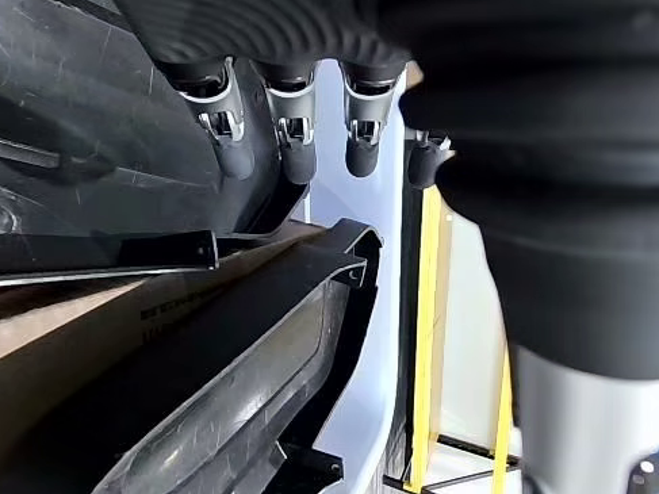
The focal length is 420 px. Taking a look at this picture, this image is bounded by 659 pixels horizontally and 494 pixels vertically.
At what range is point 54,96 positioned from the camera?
17.3cm

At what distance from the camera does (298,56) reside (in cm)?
9.0

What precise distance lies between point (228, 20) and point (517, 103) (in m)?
0.056

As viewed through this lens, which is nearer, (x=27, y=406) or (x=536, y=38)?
(x=536, y=38)

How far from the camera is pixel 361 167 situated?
186 millimetres

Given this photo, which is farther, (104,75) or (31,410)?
(104,75)

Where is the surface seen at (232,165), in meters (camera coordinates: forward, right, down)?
(0.162, -0.037, -0.031)

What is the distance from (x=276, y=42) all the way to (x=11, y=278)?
0.086 metres

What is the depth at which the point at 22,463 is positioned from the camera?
0.363 feet

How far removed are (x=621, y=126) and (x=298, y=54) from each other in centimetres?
6.3

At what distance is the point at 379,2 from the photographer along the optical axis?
62 millimetres

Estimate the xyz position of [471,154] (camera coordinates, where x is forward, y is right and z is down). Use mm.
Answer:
(65, 21, -14)

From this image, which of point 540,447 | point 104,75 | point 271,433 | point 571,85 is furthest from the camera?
point 271,433

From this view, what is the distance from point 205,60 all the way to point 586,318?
92 millimetres

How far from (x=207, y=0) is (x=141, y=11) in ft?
0.052

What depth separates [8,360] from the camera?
0.111 meters

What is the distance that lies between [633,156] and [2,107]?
19.2cm

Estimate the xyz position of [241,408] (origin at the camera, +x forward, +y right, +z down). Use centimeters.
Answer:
(22.8, -4.8, 8.9)

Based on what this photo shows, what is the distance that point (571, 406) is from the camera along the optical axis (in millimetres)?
63

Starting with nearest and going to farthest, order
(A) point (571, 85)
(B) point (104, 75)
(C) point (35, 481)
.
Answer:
1. (A) point (571, 85)
2. (C) point (35, 481)
3. (B) point (104, 75)

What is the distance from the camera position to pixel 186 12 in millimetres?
81

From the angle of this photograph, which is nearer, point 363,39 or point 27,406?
point 363,39

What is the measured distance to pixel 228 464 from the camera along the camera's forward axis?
22.5cm
